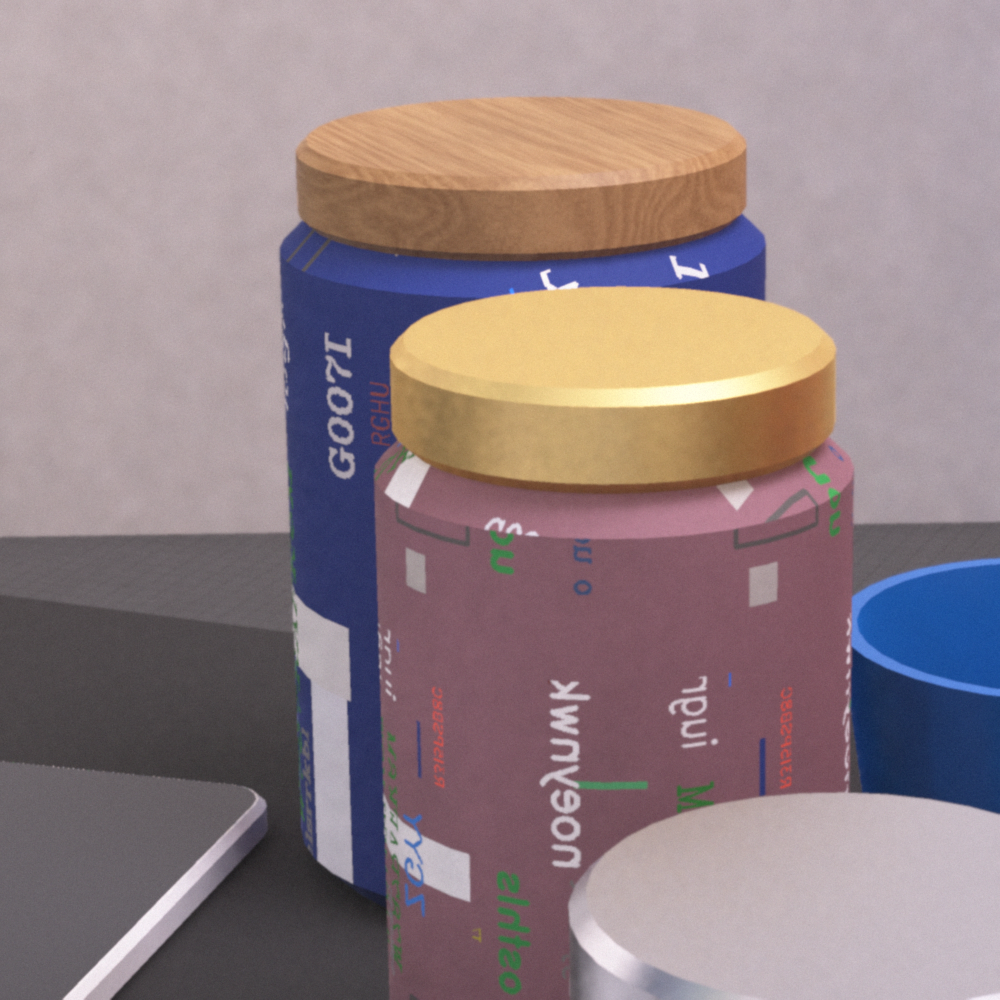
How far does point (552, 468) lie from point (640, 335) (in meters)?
0.035

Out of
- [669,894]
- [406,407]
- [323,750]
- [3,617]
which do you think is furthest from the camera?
[3,617]

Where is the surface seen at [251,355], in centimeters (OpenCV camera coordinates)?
(-27.4, -16.0, 363.7)

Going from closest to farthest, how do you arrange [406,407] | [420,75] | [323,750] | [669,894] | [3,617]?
[669,894]
[406,407]
[323,750]
[3,617]
[420,75]

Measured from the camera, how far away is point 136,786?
25.76 inches

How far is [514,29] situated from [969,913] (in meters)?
3.214

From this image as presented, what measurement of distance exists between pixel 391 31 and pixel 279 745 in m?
2.889

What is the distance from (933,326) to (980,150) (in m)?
0.201

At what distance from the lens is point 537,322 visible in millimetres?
487

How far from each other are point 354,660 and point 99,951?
69 mm

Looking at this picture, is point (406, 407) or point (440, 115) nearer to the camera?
point (406, 407)

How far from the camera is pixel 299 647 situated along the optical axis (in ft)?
2.025

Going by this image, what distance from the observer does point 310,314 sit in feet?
1.925

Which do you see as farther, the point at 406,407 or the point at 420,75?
the point at 420,75

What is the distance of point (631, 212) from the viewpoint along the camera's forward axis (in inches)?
22.36

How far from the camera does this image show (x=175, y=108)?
355.7cm

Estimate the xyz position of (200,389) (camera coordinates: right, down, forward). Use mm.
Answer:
(-332, -122, 3648)

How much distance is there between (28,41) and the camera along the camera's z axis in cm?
353.7

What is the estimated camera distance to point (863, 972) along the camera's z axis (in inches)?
13.78

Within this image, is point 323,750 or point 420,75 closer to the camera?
point 323,750

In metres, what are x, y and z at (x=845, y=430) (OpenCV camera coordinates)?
(0.384, -0.077, 3.658)

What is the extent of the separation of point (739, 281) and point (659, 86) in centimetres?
299.2

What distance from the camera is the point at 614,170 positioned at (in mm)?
567
